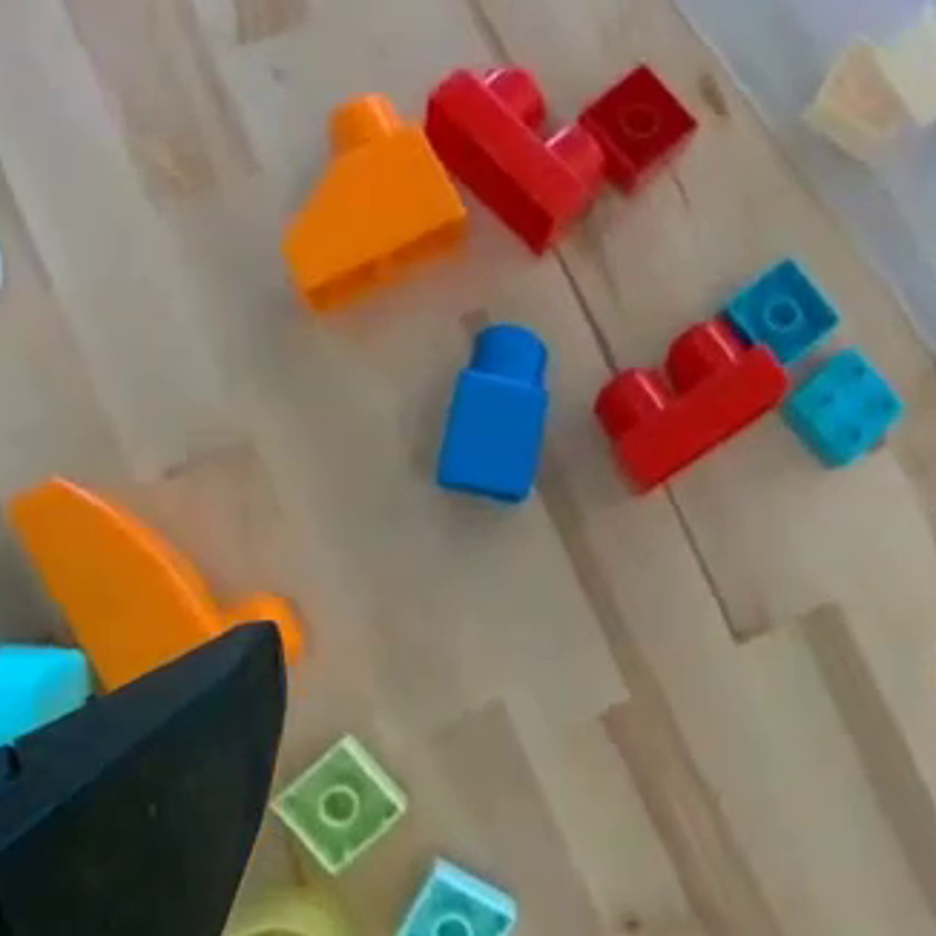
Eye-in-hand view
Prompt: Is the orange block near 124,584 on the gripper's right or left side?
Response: Left!

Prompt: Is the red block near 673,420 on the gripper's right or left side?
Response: Right!

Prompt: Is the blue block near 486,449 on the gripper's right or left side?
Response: Left!

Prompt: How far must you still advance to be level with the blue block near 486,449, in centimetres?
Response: About 21 centimetres along the axis.

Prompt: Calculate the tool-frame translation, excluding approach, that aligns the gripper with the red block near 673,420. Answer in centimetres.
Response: It's 3 centimetres right and 3 centimetres down in the gripper's frame.

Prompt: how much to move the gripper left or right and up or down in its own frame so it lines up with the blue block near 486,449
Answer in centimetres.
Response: You'd move 3 centimetres left and 4 centimetres down.

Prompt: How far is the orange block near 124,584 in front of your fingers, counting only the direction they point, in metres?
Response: Looks like 0.18 metres.

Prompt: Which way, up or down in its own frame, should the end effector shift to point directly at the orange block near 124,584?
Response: It's down.

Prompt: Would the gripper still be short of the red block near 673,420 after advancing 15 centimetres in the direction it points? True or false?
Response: True

